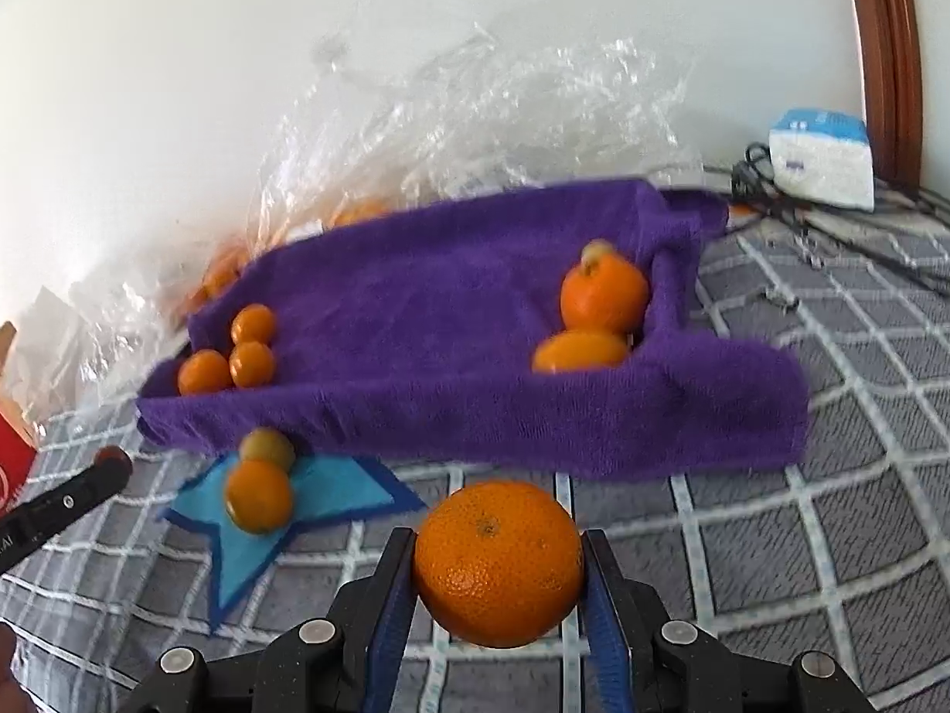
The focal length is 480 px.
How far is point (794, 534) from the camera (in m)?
0.132
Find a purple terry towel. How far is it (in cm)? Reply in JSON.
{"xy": [413, 321], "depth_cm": 28.2}
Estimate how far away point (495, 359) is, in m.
0.232
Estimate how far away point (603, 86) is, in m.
0.312
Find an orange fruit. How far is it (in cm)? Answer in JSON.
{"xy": [498, 555], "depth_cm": 9.8}
